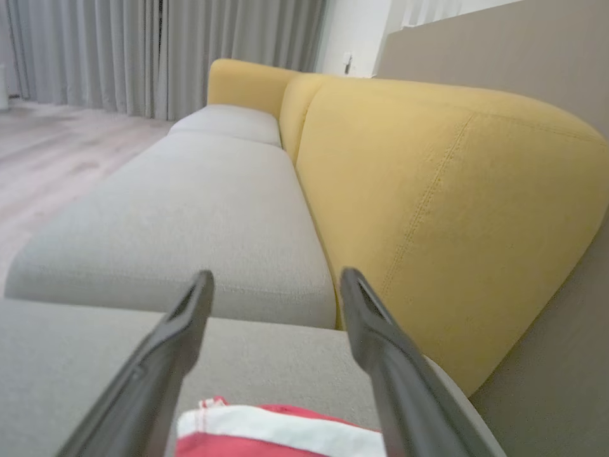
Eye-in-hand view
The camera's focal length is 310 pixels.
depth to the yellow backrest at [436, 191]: 430 millimeters
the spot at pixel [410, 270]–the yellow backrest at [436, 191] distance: 117 millimeters
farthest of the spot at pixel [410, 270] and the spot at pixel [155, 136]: the spot at pixel [155, 136]
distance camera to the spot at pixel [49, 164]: 1599 millimeters
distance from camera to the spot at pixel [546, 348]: 535 millimeters
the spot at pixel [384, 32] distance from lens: 1501 millimeters
